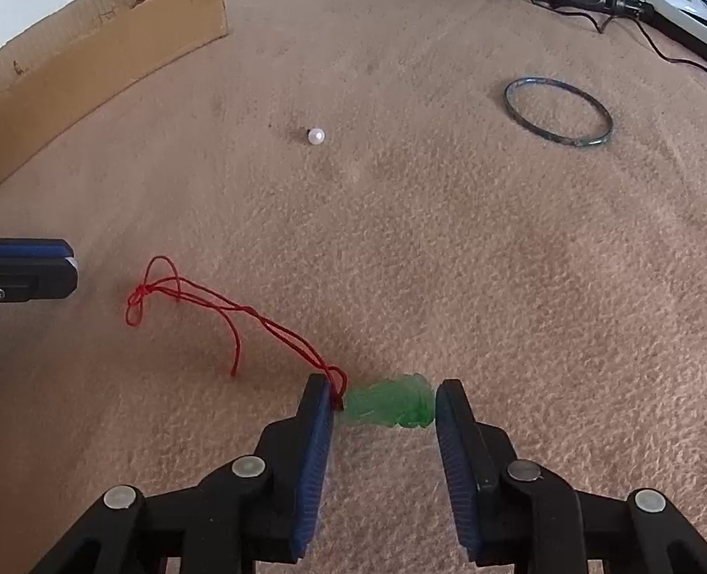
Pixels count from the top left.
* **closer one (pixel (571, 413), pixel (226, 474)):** Pixel (226, 474)
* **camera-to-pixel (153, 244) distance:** 18.2 centimeters
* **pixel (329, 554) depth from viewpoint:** 11.1 centimeters
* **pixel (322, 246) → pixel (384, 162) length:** 5.7 centimeters
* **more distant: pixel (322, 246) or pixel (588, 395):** Pixel (322, 246)
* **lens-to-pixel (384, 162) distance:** 20.0 centimeters
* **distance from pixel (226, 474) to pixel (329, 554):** 5.9 centimeters
